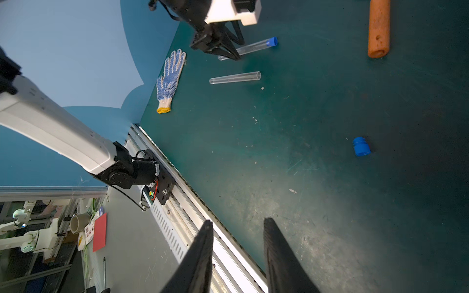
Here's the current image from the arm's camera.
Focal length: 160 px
Is the loose stopper sitting left or right of the fingertips?

Right

how much further forward from fingertips to the loose stopper

Around 120 millimetres

